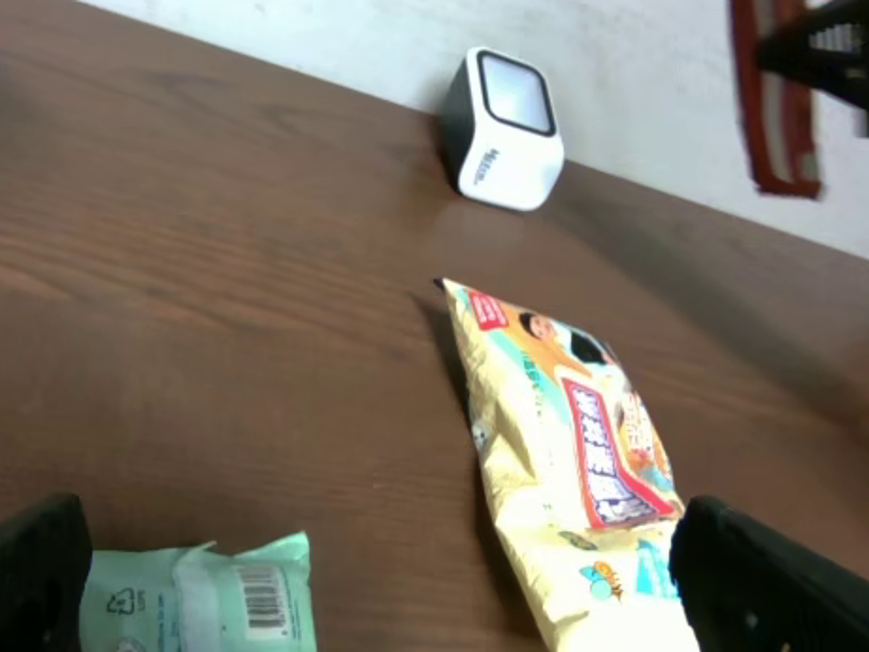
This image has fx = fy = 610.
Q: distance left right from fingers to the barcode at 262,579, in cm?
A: About 3.8 cm left.
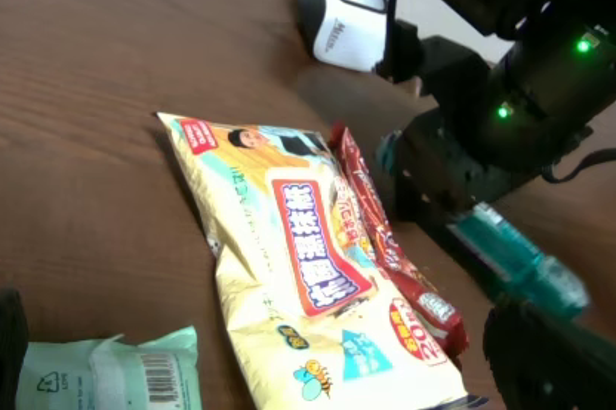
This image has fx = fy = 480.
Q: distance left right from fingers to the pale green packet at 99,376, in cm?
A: About 6.1 cm left.
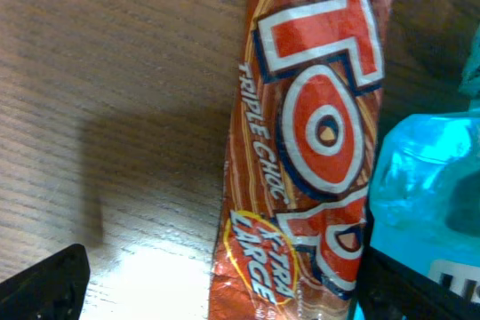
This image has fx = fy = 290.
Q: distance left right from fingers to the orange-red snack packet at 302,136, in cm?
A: About 2.2 cm right.
